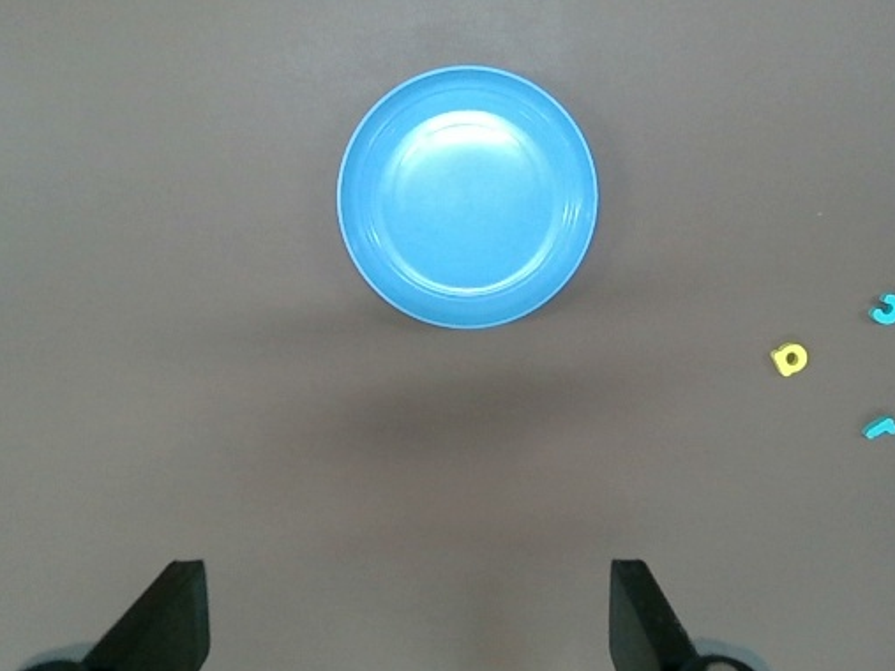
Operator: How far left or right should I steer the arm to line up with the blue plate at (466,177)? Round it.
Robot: Around 2 cm right.
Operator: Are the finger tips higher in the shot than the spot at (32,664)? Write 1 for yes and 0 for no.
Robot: 1.
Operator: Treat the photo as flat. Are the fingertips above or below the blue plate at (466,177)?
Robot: In the photo, the fingertips are below the blue plate at (466,177).
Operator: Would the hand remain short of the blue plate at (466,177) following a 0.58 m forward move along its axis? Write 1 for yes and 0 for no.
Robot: 0
